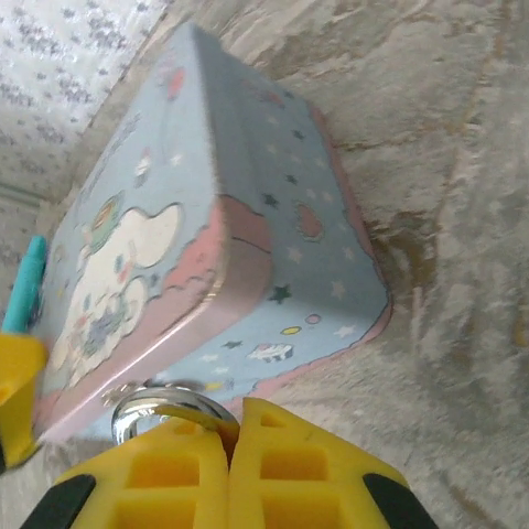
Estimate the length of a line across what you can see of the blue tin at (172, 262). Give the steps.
Real span ≈ 13.8 cm
Endpoints: (119, 126), (226, 401)
Span in the image = √((226 - 119)² + (401 - 126)²) = 295 px
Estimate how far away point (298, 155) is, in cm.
16.1
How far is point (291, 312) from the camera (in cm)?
12.3
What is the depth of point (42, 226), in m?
0.738
